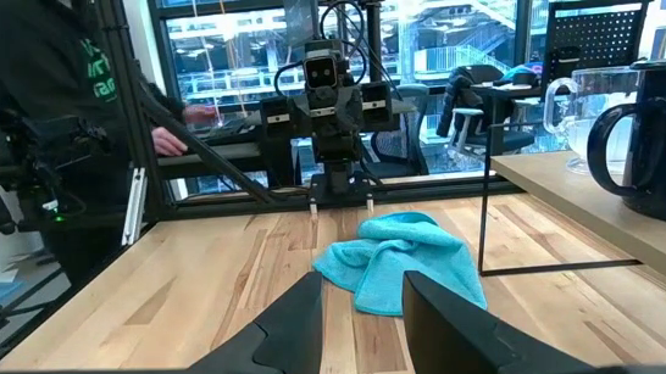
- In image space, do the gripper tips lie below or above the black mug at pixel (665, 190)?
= Below
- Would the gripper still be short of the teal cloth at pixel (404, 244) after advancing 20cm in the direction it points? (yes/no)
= Yes
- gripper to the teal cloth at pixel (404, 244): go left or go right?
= right
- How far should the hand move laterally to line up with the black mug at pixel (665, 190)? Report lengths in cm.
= right 18.3
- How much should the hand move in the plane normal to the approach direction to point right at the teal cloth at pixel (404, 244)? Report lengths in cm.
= right 8.6 and down 15.6
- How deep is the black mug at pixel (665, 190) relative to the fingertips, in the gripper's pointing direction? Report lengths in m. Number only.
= 0.122
